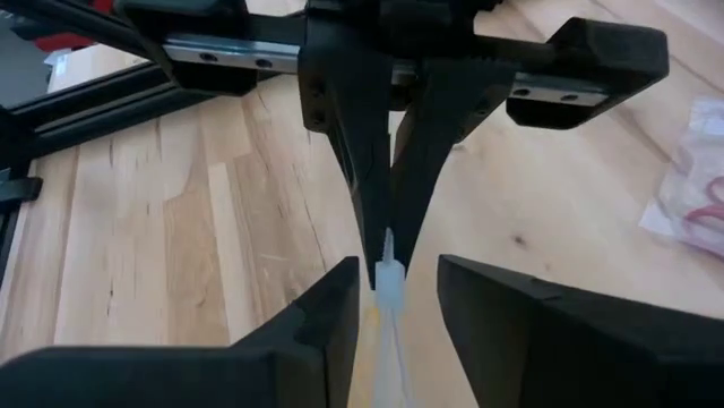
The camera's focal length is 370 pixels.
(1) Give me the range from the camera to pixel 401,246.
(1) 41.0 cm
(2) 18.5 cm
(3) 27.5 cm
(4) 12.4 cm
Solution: 4
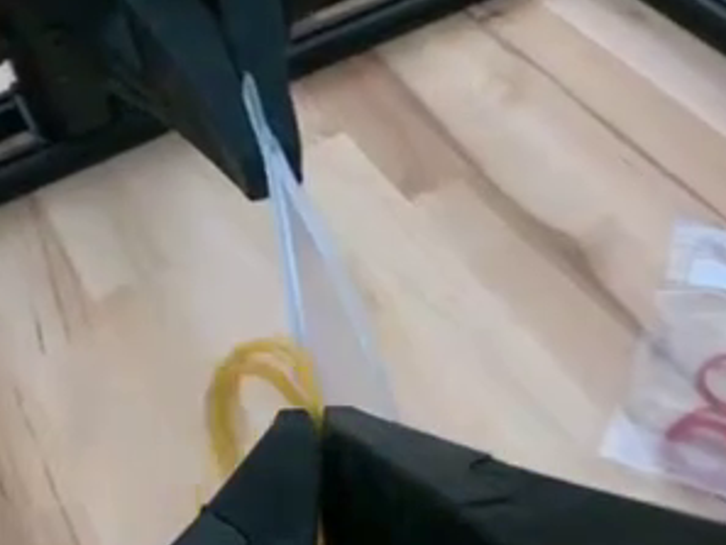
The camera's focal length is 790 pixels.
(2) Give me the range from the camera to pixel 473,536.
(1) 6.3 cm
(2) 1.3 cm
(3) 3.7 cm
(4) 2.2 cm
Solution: 1
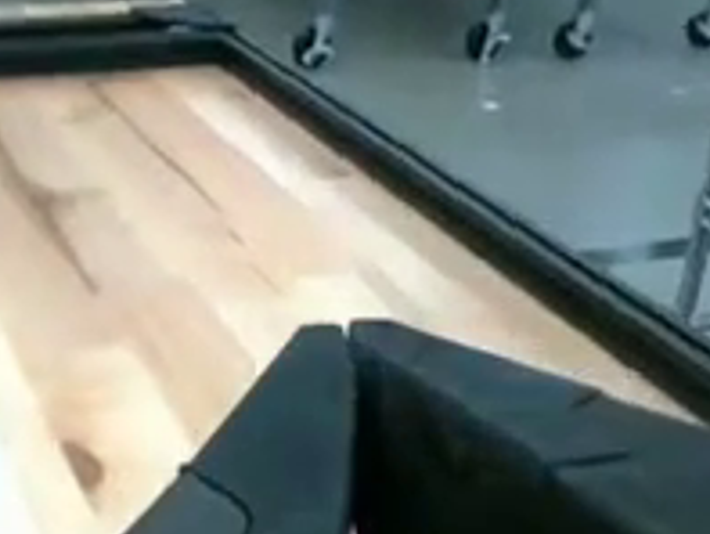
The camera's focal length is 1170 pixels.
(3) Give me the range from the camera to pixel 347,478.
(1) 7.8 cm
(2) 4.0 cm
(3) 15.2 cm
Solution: 1
